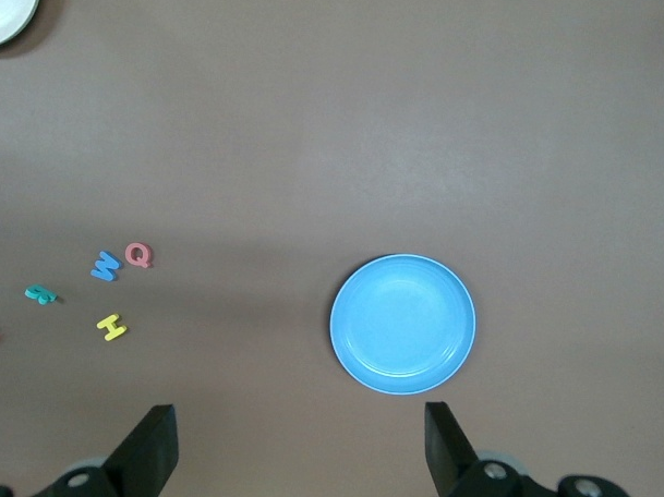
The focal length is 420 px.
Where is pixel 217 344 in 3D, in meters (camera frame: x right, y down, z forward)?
(-0.164, 0.138, 0.601)

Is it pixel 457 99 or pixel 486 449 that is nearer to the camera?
pixel 457 99

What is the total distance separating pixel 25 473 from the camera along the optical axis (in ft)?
2.059

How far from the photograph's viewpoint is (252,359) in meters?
0.603

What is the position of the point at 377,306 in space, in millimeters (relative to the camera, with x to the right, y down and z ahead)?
(64, 81, 588)

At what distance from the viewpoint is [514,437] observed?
2.012 feet

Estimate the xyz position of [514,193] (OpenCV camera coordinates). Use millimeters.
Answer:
(247, -75, 573)

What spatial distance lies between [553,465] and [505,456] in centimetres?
7.4

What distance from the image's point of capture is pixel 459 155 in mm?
568

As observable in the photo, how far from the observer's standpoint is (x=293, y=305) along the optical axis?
59.3cm

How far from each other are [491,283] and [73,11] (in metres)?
0.667

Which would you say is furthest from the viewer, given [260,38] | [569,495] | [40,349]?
[40,349]

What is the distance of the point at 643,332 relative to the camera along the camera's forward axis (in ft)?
1.946

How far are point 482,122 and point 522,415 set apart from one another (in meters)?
0.422

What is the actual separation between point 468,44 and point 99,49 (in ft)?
1.590

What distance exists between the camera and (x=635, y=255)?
58.1 cm

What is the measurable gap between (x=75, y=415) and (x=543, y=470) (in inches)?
27.61

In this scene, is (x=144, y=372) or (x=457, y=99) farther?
(x=144, y=372)

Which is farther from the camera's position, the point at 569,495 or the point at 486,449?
the point at 486,449

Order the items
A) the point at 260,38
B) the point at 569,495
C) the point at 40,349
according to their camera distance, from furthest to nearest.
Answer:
the point at 40,349 > the point at 260,38 > the point at 569,495

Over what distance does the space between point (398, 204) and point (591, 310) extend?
0.312 m

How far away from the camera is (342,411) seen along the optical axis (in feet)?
2.006

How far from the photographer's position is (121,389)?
61.0cm
